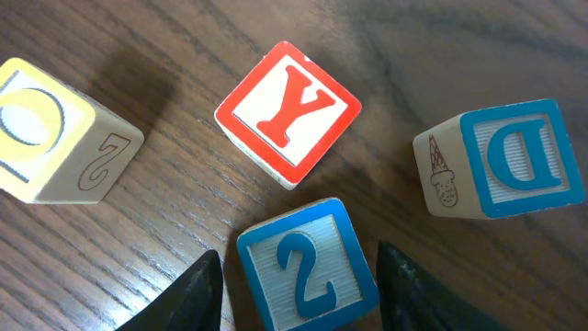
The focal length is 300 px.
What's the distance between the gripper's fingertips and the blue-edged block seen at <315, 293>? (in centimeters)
Looks like 2.3 cm.

